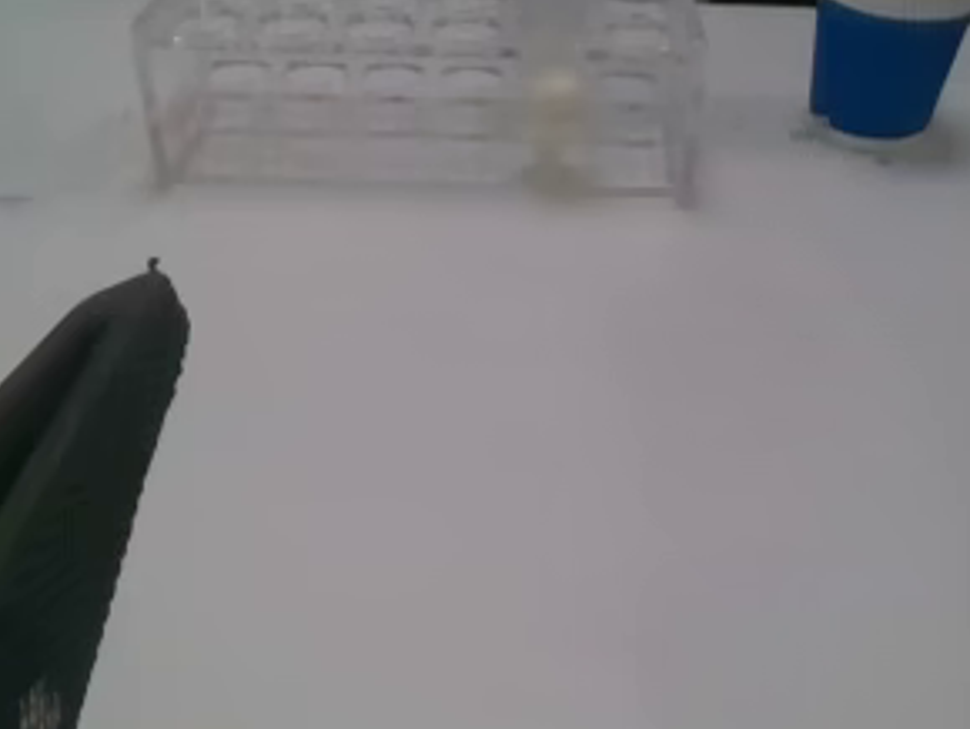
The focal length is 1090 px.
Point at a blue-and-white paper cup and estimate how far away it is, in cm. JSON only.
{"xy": [898, 8], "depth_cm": 47.6}
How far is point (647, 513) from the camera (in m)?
0.340
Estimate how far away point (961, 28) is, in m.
0.495
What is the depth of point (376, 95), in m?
0.478
